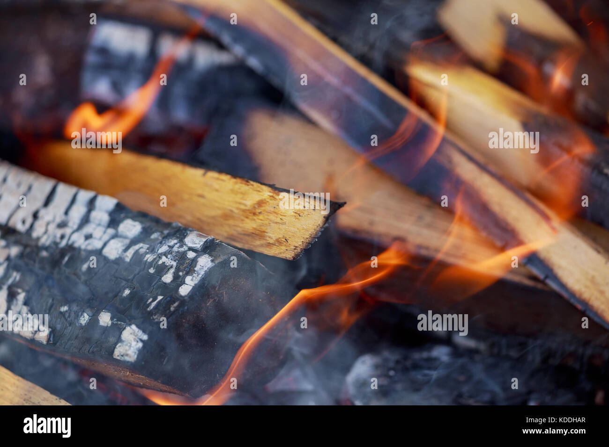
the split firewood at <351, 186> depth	0.375 metres
